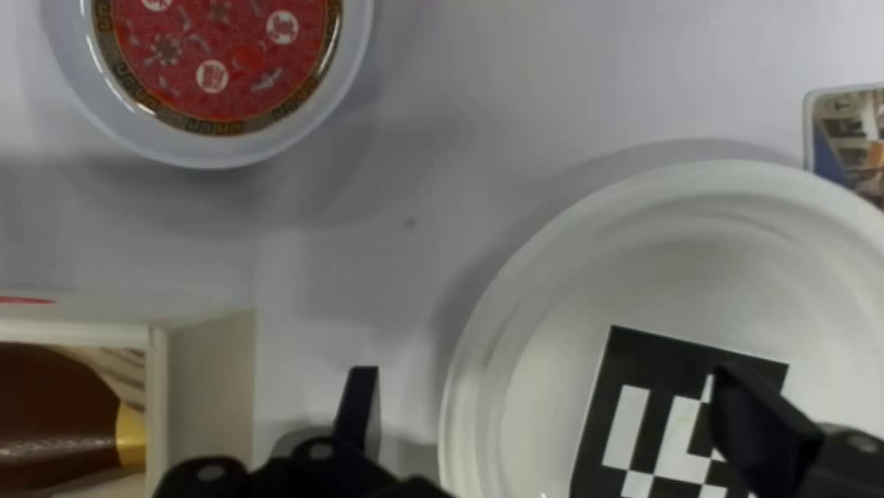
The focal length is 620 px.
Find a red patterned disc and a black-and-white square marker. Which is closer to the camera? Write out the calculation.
Red patterned disc: pixel (219, 61), depth ~ 16.8 cm
Black-and-white square marker: pixel (652, 473), depth ~ 18.9 cm
Compare the depths: 16.8 < 18.9
Answer: red patterned disc
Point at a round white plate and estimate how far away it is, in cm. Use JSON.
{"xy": [185, 149], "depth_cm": 16.7}
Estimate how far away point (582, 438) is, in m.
0.187
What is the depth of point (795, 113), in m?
0.178
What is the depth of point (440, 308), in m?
0.184
